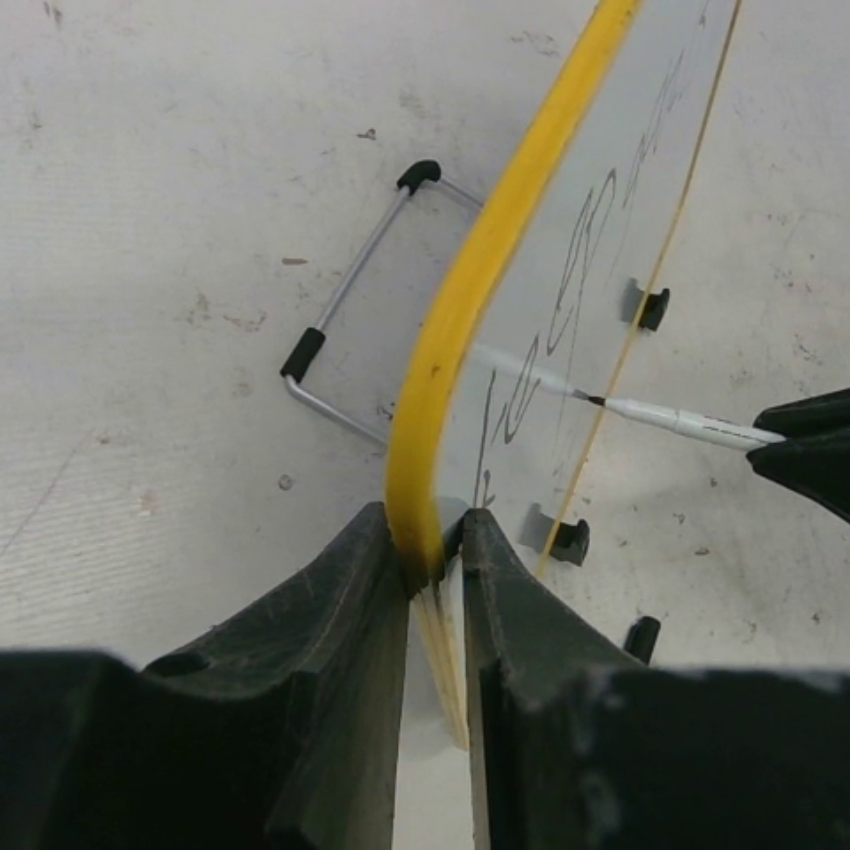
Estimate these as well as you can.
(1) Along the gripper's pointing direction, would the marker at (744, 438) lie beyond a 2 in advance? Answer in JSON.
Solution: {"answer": true}
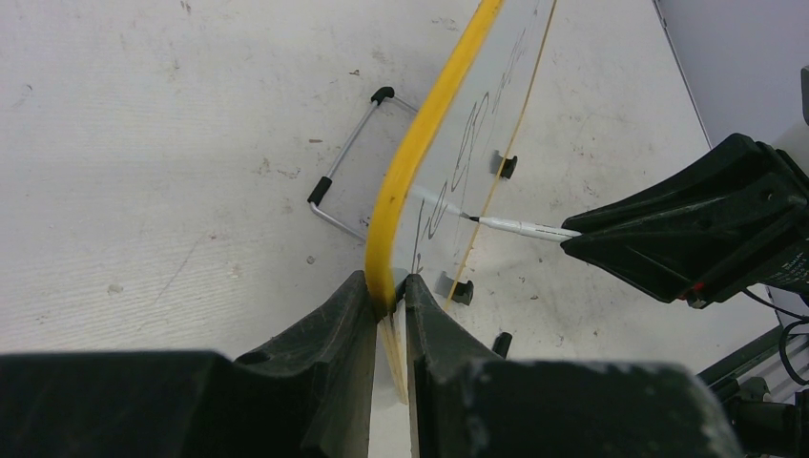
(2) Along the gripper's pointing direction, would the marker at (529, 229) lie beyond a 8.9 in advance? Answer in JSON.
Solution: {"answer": false}
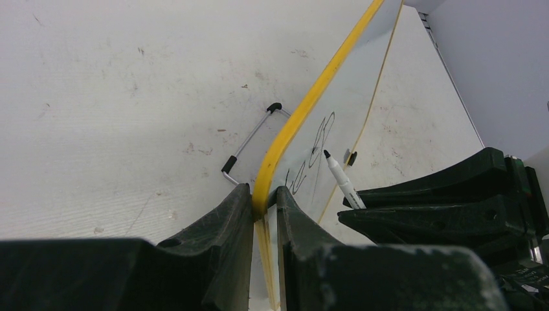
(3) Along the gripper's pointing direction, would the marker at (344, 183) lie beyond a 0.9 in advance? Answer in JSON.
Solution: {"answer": true}
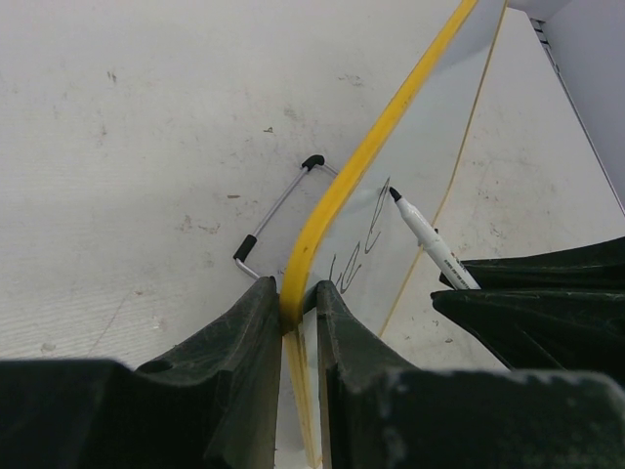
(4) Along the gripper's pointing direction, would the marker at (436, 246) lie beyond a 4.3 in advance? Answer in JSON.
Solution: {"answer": false}
